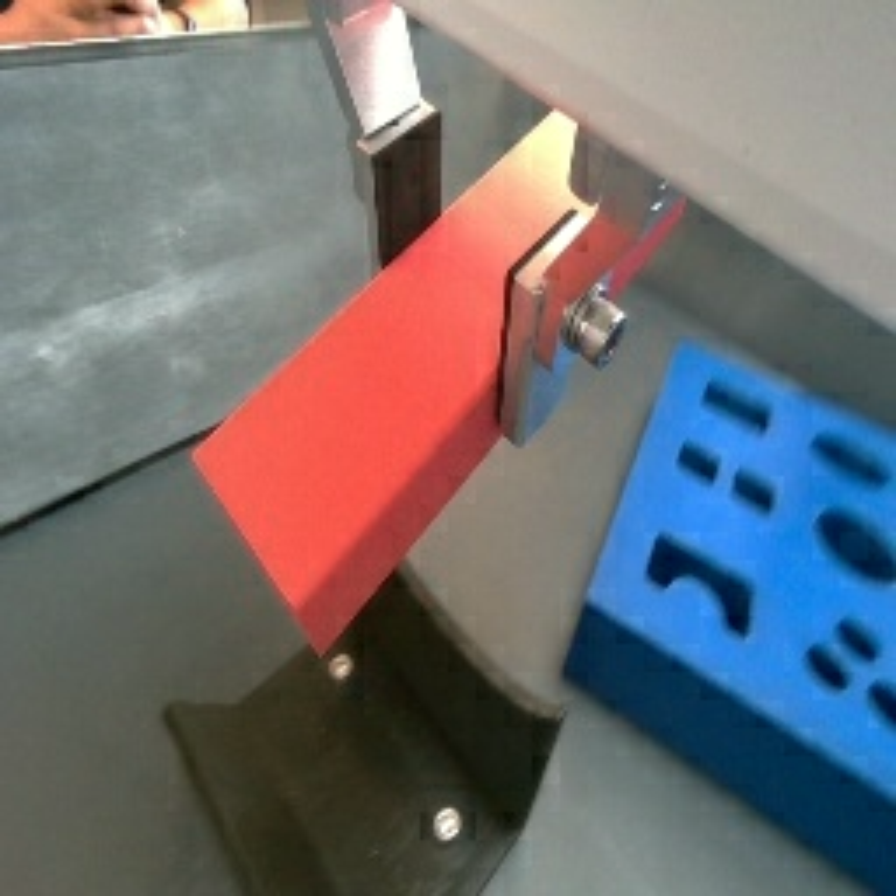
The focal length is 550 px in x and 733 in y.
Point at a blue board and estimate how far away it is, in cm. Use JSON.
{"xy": [743, 603], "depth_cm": 28.1}
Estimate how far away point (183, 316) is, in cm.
37.1
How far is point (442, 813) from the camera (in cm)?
23.3
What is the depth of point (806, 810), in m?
0.243
